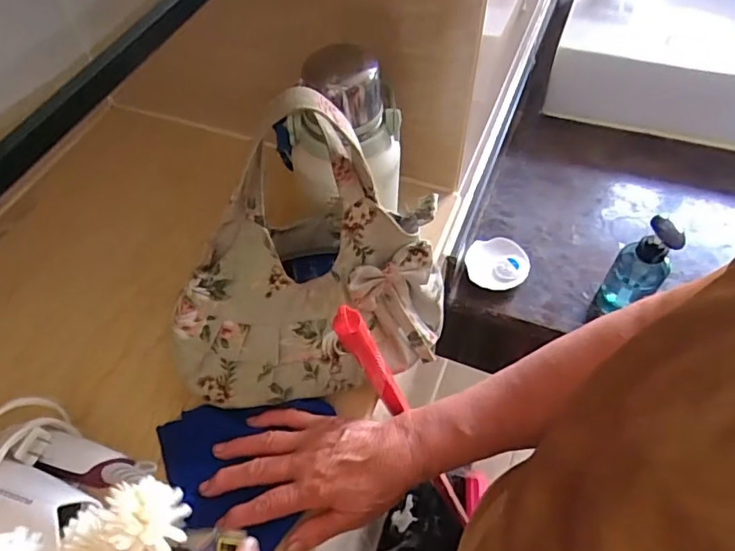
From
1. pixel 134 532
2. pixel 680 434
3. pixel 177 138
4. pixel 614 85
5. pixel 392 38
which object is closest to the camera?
pixel 680 434

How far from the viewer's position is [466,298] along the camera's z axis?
771 millimetres

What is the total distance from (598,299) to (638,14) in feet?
1.595

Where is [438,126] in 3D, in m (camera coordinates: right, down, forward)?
(0.073, -0.157, 0.576)

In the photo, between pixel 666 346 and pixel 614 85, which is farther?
pixel 614 85

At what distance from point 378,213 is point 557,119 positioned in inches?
24.68

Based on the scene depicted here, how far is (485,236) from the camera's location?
83.0 centimetres

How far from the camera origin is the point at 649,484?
21.8cm

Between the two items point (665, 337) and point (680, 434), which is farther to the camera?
point (665, 337)

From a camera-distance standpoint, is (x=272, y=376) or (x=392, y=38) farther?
(x=392, y=38)

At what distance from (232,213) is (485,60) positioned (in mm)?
623

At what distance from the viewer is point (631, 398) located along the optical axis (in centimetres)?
26.8

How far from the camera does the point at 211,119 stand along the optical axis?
666 mm

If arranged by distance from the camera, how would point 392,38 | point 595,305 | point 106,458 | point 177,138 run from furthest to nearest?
1. point 595,305
2. point 177,138
3. point 392,38
4. point 106,458

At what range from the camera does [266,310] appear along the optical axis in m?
0.439

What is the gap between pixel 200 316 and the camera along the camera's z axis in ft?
1.411

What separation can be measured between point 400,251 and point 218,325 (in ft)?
0.539

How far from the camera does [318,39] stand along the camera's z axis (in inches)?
21.59

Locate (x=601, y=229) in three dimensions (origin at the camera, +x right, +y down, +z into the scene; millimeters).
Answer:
(344, -68, 820)

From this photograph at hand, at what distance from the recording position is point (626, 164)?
34.56 inches

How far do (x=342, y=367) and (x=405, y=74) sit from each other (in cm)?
29.4

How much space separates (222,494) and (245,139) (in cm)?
44.7

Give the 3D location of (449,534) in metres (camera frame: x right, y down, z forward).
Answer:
(0.161, 0.516, 1.066)
